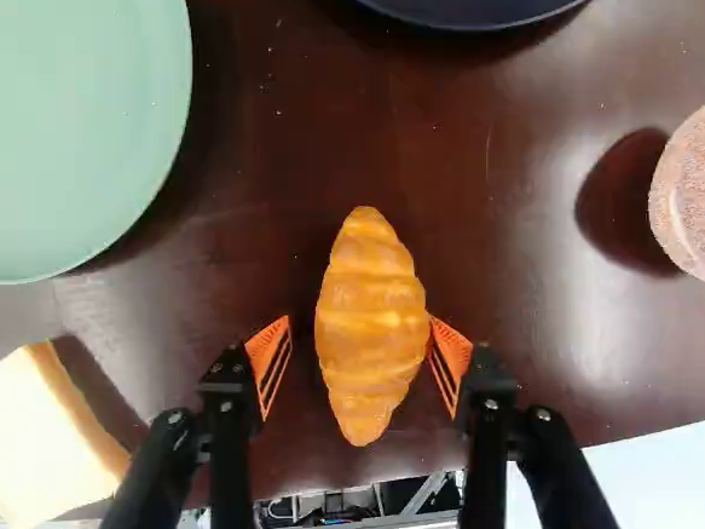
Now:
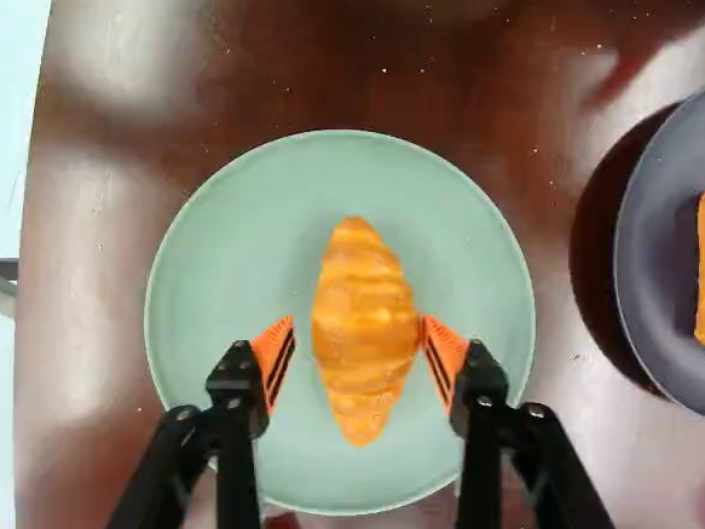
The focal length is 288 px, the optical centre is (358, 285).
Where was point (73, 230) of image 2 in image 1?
out of view
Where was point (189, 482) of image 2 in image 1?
on the gripper
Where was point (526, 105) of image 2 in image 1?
out of view
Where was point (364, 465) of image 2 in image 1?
[71, 220]
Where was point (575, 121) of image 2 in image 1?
out of view
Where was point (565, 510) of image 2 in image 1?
on the gripper
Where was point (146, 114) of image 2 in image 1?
out of view
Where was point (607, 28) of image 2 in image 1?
out of view
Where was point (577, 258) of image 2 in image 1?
out of view
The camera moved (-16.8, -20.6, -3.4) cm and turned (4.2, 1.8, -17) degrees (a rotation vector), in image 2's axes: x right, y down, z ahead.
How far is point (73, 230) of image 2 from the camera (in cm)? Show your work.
Same point in image 1: out of view, so can't triangulate
Depth: about 19.4 cm
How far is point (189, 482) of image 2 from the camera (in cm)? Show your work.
Same point in image 1: it moves with the camera, so can't triangulate
Depth: about 11.3 cm
